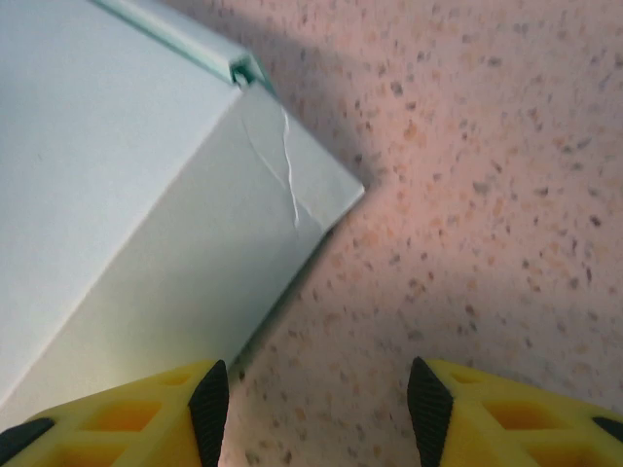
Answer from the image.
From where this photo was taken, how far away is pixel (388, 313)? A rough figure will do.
10cm
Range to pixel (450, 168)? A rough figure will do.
11cm
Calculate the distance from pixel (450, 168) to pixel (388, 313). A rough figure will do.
4cm
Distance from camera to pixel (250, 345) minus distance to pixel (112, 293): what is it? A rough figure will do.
3cm
